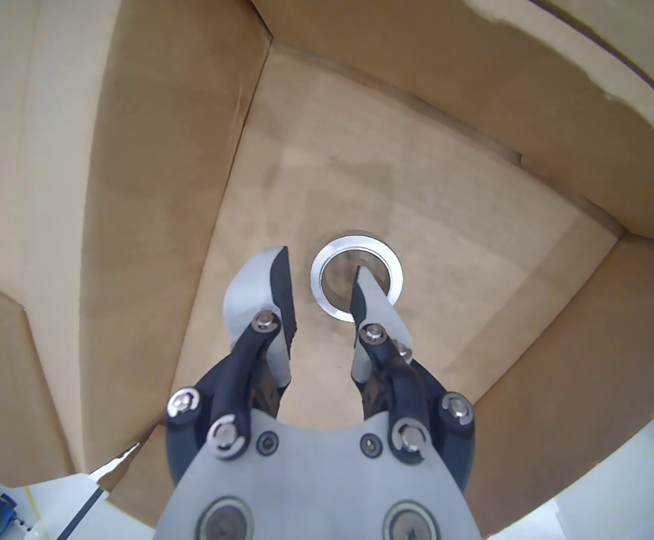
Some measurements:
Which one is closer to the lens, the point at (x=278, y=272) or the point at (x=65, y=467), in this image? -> The point at (x=278, y=272)
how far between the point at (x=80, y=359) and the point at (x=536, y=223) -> 9.4in
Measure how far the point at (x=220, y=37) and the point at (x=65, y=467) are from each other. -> 11.6in
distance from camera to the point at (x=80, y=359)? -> 4.6in
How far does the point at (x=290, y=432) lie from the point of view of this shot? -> 2.4in
